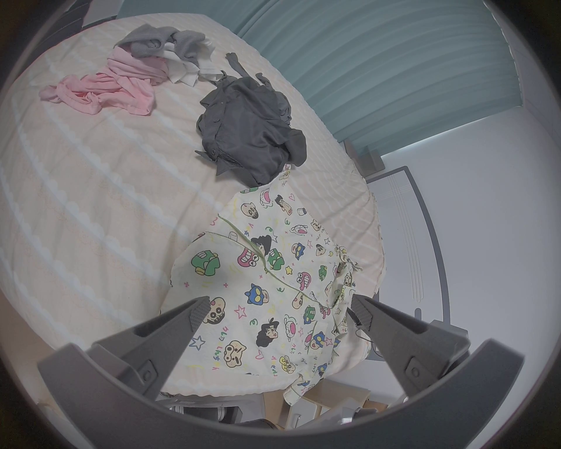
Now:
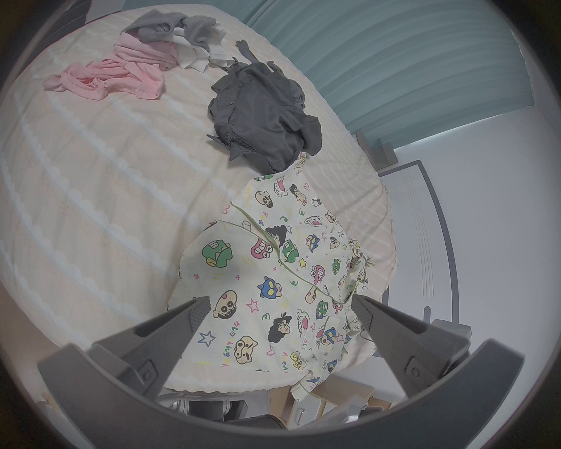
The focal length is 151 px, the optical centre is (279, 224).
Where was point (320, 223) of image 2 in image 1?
[306, 231]
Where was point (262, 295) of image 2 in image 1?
[249, 301]
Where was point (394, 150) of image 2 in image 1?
[382, 157]
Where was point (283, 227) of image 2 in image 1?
[268, 237]
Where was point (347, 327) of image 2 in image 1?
[336, 331]
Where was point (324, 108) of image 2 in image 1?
[311, 118]
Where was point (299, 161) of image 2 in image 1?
[284, 173]
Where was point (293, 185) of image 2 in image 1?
[278, 196]
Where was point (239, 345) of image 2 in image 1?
[229, 350]
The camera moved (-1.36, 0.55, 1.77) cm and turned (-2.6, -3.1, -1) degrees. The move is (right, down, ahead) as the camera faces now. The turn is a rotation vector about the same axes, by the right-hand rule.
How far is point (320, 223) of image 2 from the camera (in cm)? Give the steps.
Match in image 1: (306, 231)
Lens distortion: small
With the camera's turn undone = (306, 231) rotated by (2.6, 3.1, 1) degrees = (314, 225)
Shift in x = 314 - 320 = -6 px, too small to triangulate
Estimated depth ~ 40.3 cm
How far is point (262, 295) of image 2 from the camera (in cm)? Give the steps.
Match in image 1: (249, 301)
Lens distortion: too large to triangulate
Estimated depth ~ 25.2 cm
